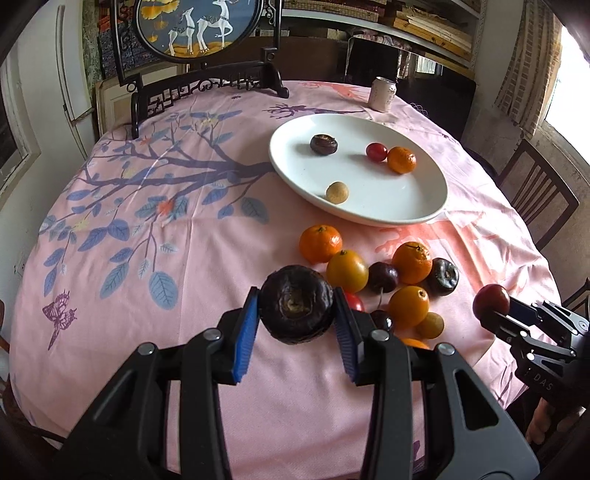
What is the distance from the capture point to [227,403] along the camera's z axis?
12.5 cm

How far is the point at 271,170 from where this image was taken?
0.947 ft

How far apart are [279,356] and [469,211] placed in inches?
13.34

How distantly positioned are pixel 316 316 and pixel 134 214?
0.252 meters

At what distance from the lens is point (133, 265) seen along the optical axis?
187 millimetres

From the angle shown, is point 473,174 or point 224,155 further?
point 473,174

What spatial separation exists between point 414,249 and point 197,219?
221 mm

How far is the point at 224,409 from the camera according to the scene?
121mm

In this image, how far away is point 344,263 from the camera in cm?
17.5

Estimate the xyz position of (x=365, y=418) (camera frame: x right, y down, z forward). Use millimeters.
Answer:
(52, 137, 121)

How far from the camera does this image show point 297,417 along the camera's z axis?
122 millimetres

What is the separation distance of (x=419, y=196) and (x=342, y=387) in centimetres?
25.4

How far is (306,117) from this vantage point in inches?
13.27

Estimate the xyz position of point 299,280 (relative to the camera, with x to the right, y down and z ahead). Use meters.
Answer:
(0.002, 0.023, 0.112)

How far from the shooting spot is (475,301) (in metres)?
0.150

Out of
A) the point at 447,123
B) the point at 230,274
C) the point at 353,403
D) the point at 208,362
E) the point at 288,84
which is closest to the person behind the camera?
the point at 208,362

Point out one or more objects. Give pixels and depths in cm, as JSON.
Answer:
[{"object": "white oval plate", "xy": [424, 199], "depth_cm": 26.8}, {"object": "dark wrinkled round fruit", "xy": [296, 309], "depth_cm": 10.4}]

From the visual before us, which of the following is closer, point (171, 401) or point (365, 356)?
point (365, 356)
